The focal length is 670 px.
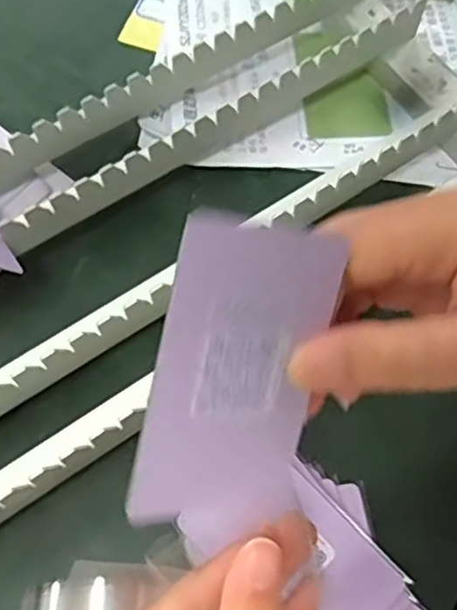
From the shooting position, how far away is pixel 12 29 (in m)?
0.428

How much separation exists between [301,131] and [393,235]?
222mm

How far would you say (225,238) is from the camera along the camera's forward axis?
16.7 cm

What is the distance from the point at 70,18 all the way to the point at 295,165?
0.595ft

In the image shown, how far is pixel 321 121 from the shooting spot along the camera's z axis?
15.82 inches

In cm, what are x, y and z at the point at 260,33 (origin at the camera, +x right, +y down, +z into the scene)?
(1.9, -15.7, 37.9)

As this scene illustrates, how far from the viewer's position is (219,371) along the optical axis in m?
0.182

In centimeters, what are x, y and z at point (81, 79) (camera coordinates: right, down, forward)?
(-9.0, -14.0, 41.5)

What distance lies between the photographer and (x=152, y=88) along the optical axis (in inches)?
14.38

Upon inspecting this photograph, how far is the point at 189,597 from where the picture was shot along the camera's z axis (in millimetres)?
216

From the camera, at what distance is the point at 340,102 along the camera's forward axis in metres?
0.405

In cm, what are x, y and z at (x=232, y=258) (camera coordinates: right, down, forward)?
(0.1, -1.2, 17.0)

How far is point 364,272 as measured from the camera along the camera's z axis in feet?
0.639

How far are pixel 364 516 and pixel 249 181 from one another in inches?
7.60

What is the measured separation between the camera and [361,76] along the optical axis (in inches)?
16.17

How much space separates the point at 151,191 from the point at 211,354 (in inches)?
8.48

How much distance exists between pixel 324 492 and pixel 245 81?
249mm

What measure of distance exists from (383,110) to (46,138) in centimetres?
20.0
